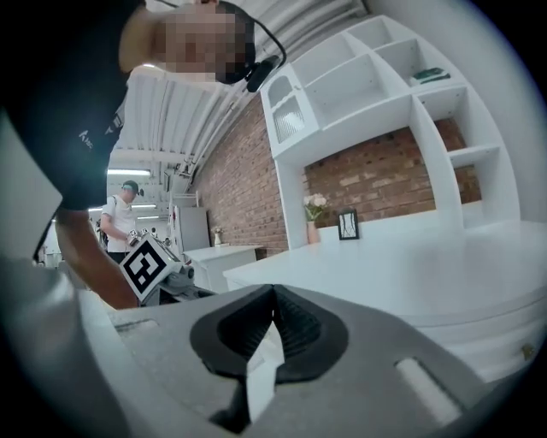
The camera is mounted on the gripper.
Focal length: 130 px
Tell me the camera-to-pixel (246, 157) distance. Approximately 56.8 in
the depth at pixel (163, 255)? Approximately 5.6 in
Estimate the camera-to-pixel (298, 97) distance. Approximately 21.0 in
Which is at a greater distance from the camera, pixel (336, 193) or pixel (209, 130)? Pixel (209, 130)
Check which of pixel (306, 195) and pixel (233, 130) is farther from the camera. Pixel (233, 130)
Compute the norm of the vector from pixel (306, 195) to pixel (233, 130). Approximately 64.1 in
